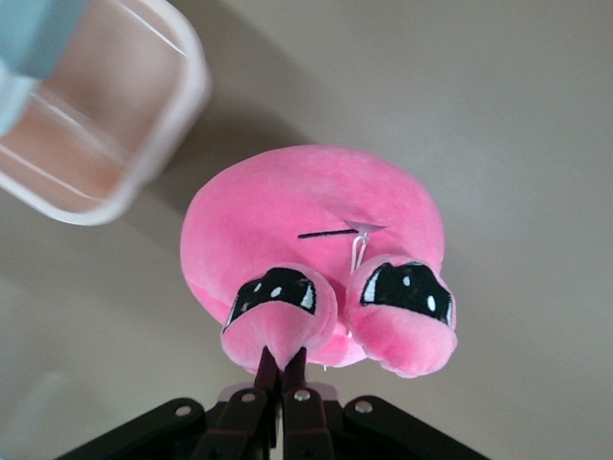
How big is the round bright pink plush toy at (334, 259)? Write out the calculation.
Real size ≈ 16.5 cm
Edges: (181, 254), (441, 264)
Size in pixels = sqrt((441 - 181)^2 + (264 - 254)^2) = 260 px
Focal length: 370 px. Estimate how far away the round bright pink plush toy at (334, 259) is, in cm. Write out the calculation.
Distance from the camera = focal length * real size / size in pixels = 370 * 16.5 / 260 = 23.5 cm
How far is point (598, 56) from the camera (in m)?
0.445
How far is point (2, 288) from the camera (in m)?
0.552
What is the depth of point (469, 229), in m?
0.509
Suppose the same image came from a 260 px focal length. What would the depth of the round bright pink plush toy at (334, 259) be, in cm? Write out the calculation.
Distance from the camera = focal length * real size / size in pixels = 260 * 16.5 / 260 = 16.5 cm
